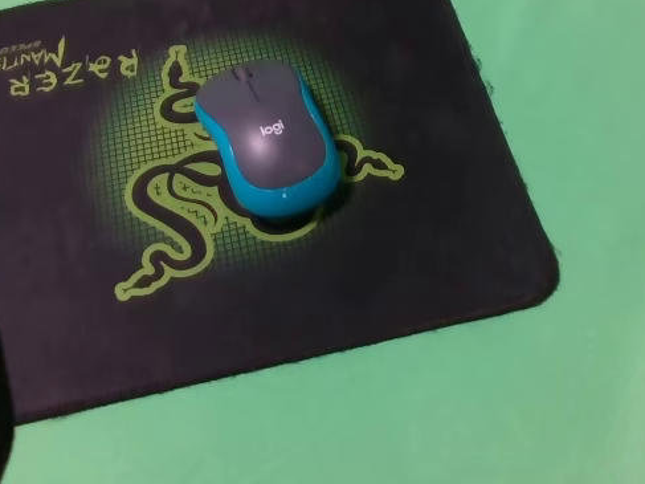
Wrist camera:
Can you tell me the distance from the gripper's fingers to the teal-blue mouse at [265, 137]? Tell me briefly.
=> About 24.4 cm straight-line.
